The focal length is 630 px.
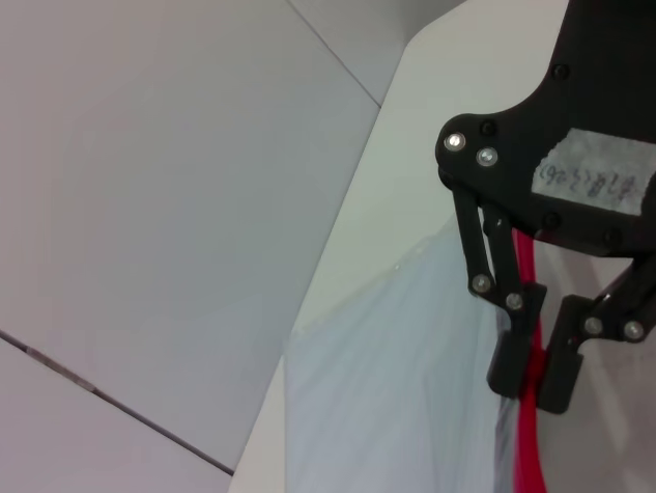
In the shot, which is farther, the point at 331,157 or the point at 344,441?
the point at 331,157

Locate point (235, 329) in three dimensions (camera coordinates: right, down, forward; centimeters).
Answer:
(-6.6, 5.9, 44.9)

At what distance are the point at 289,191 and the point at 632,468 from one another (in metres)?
0.339

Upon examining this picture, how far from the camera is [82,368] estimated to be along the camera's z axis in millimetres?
369

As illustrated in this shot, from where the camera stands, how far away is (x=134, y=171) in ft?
1.362

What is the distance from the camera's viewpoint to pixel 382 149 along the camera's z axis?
57.2 centimetres

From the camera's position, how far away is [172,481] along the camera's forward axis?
0.394 m

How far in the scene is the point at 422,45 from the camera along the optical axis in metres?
0.662

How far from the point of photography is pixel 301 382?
16.97 inches

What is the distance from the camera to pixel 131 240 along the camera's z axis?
40.5 cm

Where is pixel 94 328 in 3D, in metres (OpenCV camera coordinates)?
(-0.139, 0.049, 0.378)

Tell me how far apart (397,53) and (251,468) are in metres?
0.448

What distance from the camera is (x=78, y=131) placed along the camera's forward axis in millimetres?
394

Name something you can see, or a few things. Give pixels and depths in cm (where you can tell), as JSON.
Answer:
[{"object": "zipper", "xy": [528, 443]}, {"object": "bag", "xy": [390, 392], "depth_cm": 35.6}]

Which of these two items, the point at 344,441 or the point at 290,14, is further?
the point at 290,14

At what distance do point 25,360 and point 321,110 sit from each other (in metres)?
0.323

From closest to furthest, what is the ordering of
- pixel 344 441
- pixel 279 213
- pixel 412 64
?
pixel 344 441, pixel 279 213, pixel 412 64

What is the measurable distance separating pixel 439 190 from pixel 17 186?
27.4cm
